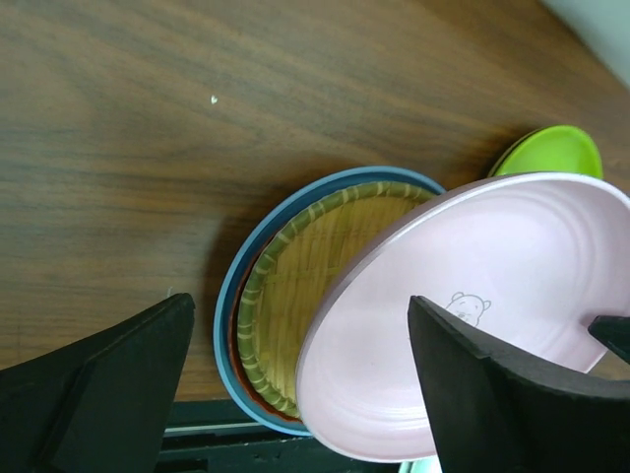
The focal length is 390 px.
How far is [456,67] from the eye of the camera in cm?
26.5

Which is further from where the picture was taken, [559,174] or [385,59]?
[385,59]

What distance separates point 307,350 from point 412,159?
161mm

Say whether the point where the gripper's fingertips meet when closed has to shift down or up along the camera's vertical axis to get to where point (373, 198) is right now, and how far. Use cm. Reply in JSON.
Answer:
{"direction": "up", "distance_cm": 4.9}

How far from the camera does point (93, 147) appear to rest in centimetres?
19.2

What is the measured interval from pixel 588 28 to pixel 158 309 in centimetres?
33.8

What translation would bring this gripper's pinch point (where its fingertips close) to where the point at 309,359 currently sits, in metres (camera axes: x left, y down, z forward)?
(-0.003, 0.032, 0.034)

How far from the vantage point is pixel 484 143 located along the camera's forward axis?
11.64 inches

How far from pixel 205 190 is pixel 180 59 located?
69 mm

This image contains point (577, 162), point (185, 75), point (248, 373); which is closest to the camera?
point (185, 75)

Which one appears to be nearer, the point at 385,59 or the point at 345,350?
the point at 345,350

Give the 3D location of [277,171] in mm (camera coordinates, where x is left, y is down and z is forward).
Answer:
(27, -41, 235)

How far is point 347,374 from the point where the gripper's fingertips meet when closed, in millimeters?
81

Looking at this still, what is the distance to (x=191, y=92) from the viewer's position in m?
0.203

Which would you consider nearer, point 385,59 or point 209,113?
point 209,113

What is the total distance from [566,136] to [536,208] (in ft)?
0.535

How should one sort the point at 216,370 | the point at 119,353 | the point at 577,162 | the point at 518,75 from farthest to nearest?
1. the point at 577,162
2. the point at 518,75
3. the point at 216,370
4. the point at 119,353

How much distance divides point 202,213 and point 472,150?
0.670ft

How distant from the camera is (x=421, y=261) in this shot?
18.8cm

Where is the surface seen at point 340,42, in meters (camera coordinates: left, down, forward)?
(-0.011, -0.117, 0.227)

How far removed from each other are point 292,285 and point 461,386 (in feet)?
0.495

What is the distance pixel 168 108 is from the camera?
20.0cm

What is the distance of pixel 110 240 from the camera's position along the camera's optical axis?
208 mm

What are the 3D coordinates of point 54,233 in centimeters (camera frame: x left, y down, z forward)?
(13.8, -0.3, 19.6)

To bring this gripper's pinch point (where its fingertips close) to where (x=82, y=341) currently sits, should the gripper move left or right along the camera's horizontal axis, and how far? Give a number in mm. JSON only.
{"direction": "left", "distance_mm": 52}

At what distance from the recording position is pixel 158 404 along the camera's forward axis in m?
0.115

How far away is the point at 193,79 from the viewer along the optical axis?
7.91 inches
